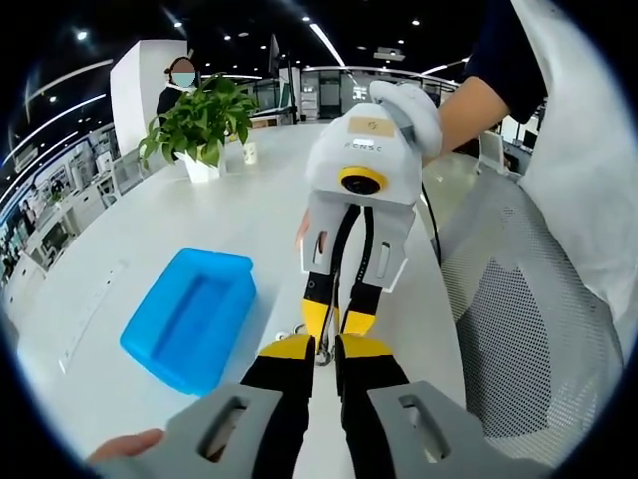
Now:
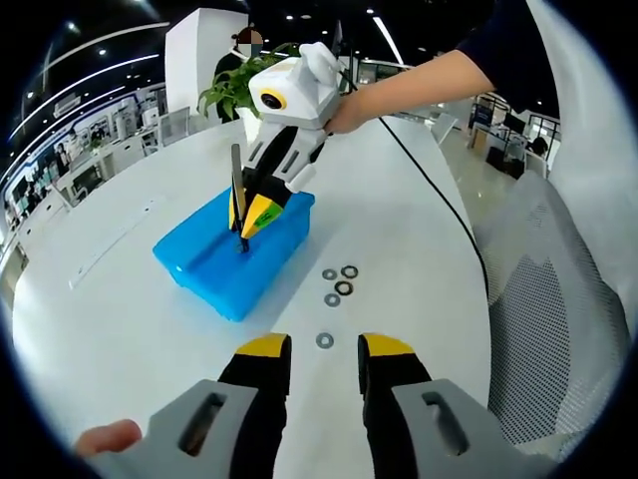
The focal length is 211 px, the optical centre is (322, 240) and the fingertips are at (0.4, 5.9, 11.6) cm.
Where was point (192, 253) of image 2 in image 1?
[155, 336]
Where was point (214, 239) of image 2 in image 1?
[173, 315]
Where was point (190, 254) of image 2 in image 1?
[153, 338]
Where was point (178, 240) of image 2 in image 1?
[142, 325]
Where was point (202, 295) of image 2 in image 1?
[169, 381]
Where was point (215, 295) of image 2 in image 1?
[181, 377]
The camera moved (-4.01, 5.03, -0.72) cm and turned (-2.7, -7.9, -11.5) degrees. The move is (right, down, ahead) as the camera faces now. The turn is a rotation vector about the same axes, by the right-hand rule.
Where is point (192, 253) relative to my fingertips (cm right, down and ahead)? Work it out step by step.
Match in image 1: (155, 336)
Lens distortion: too large to triangulate
Depth ≈ 22.6 cm
Right of the camera ≈ -16.1 cm
Down from the camera ≈ 1.6 cm
Offset = (right, down, depth) - fingertips = (-16.1, 1.6, 22.6) - (0.4, 5.9, 11.6) = (-16.5, -4.3, 11.0) cm
Between the fingers? no
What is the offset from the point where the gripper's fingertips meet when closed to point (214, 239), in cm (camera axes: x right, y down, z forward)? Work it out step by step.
Match in image 1: (173, 315)
Lens distortion: too large to triangulate
Depth ≈ 25.5 cm
Right of the camera ≈ -14.4 cm
Down from the camera ≈ -0.1 cm
Offset = (right, down, depth) - fingertips = (-14.4, -0.1, 25.5) - (0.4, 5.9, 11.6) = (-14.8, -6.0, 13.9) cm
Between the fingers? no
